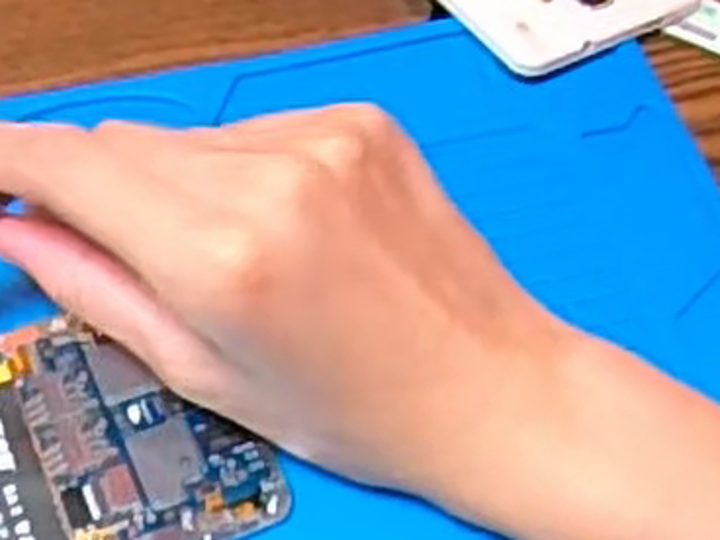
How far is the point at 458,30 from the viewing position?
0.401m

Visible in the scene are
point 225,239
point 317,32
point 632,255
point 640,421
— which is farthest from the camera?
point 317,32

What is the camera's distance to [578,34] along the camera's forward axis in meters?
0.396

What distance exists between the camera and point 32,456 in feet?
1.017

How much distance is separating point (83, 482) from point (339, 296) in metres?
0.081

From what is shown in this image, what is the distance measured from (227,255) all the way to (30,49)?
16.9cm

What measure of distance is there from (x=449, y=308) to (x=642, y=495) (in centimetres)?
5.4

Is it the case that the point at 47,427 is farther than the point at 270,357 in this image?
Yes

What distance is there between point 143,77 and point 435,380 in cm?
15.3

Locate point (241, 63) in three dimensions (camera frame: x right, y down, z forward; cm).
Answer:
(-3.4, -5.9, 39.6)

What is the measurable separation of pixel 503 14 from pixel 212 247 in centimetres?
17.1

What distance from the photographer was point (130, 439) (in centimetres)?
31.1

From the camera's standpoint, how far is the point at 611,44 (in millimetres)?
400

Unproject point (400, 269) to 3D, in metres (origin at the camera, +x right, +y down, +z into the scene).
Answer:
(0.008, 0.000, 0.278)

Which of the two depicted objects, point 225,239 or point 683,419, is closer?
point 225,239

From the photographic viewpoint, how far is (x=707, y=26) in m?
0.414

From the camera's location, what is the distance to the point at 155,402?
12.51 inches

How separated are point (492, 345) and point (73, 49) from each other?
172 millimetres

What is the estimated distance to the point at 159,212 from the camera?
25.9 centimetres

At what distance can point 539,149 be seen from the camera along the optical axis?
14.93 inches

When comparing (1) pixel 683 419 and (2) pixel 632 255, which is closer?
(1) pixel 683 419

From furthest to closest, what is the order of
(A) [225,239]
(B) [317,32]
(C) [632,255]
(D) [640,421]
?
(B) [317,32], (C) [632,255], (D) [640,421], (A) [225,239]

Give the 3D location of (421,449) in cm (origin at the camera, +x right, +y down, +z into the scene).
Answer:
(1.3, 3.7, 28.7)
